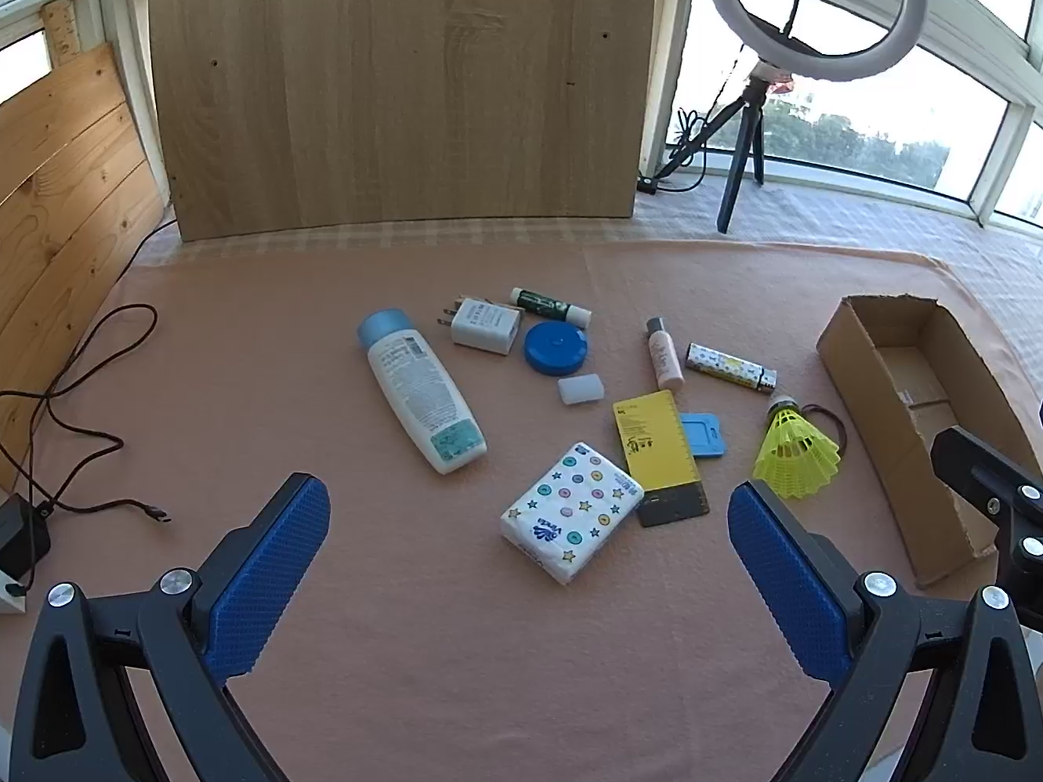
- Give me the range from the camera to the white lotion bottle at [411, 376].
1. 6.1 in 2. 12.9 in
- 2.
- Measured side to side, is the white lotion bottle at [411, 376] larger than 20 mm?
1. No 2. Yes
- 2.
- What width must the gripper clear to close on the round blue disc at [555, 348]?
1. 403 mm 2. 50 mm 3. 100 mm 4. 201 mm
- 2.
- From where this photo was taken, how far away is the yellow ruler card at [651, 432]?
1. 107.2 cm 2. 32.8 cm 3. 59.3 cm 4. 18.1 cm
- 2.
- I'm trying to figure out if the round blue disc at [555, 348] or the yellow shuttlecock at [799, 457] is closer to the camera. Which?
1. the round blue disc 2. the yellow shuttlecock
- 2.
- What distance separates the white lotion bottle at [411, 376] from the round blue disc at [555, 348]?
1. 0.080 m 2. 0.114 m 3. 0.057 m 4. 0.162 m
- 2.
